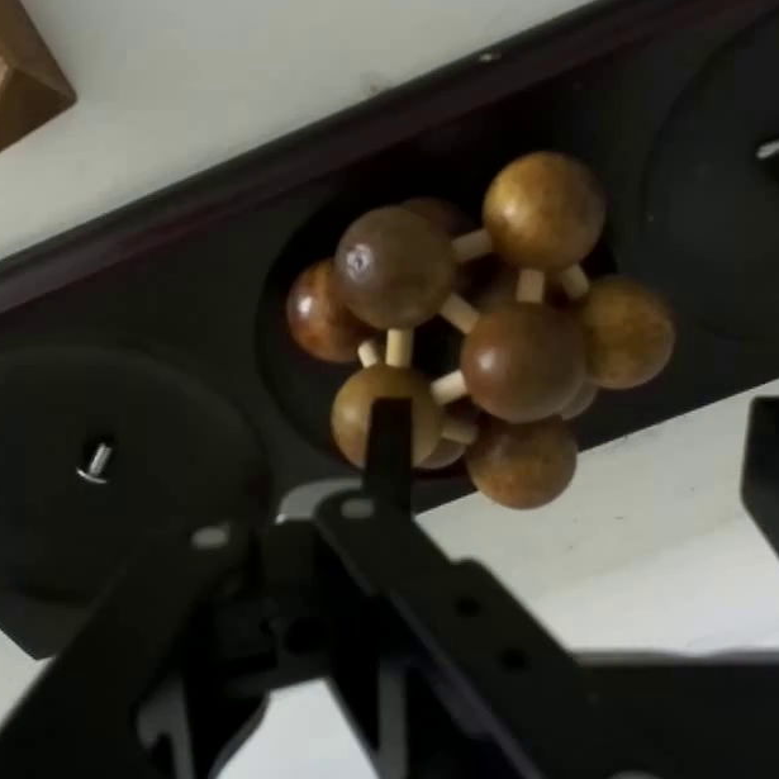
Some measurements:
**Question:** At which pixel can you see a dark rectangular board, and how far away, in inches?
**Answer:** (108, 285), 8.0 inches

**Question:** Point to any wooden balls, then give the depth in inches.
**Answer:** (522, 362), 6.6 inches

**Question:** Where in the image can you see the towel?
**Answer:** The camera can't see the towel from here.

